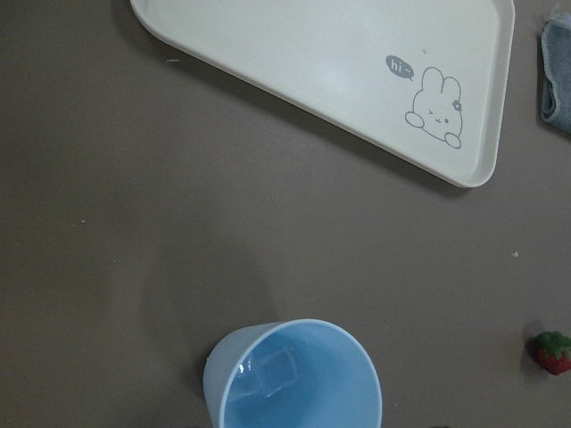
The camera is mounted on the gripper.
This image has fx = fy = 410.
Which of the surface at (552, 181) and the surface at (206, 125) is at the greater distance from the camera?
The surface at (552, 181) is deeper.
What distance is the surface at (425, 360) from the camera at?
Roughly 30.4 centimeters.
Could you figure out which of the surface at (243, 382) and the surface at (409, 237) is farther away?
The surface at (409, 237).
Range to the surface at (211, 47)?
Maybe 27.3 centimeters.
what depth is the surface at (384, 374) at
The depth is 28.9 centimeters.
